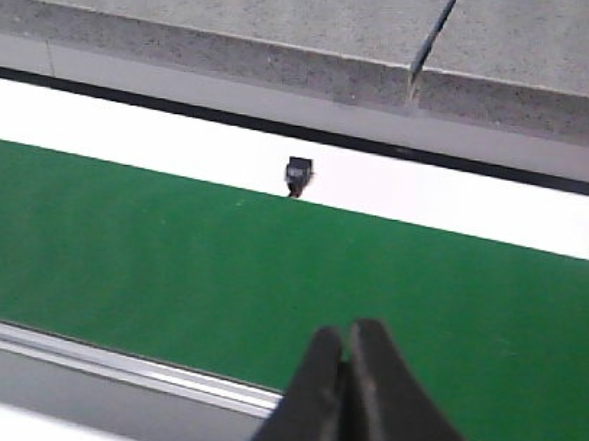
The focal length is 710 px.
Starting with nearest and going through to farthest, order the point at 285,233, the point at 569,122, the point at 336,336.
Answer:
the point at 336,336
the point at 285,233
the point at 569,122

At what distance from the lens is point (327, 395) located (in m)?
0.091

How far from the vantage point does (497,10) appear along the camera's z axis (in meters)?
0.659

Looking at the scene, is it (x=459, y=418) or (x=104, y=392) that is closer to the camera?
(x=459, y=418)

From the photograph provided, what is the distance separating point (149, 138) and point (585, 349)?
427mm

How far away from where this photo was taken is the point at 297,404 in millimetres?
90

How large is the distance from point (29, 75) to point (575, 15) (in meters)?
0.541

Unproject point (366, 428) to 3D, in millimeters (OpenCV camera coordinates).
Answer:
(9, 25, 87)

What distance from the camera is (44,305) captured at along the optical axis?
0.395 m

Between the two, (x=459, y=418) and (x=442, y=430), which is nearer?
(x=442, y=430)

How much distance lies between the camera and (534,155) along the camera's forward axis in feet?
1.936

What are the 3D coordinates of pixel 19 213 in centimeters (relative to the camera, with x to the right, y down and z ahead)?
(-17.1, -0.5, 45.9)

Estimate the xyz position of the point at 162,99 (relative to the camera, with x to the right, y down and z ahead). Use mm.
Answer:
(-126, -117, 692)

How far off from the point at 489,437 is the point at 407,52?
348 mm

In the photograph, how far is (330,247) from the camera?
43.2cm

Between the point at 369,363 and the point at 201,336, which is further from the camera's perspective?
the point at 201,336

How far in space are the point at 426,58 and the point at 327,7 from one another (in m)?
0.124

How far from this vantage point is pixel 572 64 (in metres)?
0.572

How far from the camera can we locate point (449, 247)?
43.1 centimetres

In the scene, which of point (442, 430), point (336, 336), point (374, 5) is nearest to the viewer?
point (442, 430)

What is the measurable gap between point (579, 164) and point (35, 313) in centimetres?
43.0

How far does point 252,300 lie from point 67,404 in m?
0.118

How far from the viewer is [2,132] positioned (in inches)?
26.10
